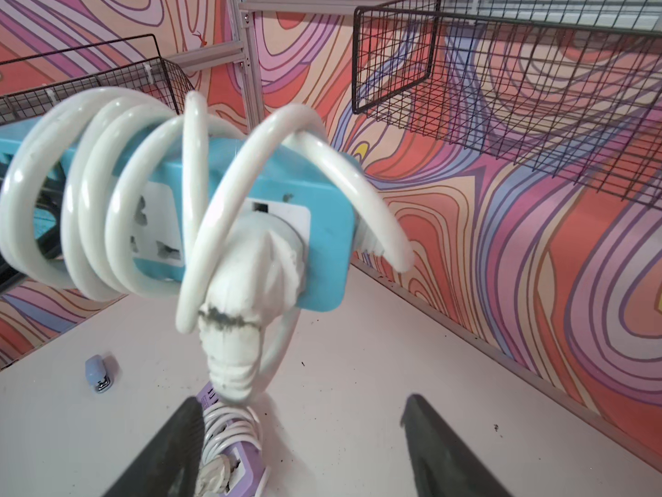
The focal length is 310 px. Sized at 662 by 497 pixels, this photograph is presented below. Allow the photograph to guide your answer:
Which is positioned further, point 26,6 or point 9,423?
point 9,423

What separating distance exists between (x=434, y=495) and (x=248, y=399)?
2.25 inches

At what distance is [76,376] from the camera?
0.499 m

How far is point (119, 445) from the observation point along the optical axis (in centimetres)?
43.1

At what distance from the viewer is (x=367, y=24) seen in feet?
1.569

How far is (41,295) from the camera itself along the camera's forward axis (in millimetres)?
553

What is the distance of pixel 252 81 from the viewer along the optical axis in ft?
2.200

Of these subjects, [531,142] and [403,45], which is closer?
[531,142]

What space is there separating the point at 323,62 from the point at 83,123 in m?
0.545

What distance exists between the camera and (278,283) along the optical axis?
9.6 cm

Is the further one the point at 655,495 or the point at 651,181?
the point at 655,495

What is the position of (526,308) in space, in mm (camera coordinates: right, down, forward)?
(307, 87, 525)

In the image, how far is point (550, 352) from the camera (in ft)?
1.741

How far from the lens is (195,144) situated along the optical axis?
0.092 metres

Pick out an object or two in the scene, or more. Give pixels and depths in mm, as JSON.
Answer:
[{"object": "purple power strip", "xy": [236, 454], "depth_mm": 372}]

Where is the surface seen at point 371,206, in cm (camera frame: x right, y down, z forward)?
(1.1, -1.2, 9.3)

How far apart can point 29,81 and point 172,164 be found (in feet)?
1.830

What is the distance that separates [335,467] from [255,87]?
0.693m
